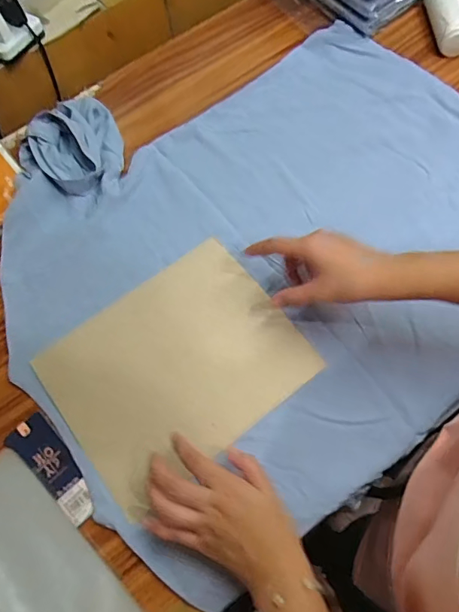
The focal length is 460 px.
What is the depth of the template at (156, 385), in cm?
49.6
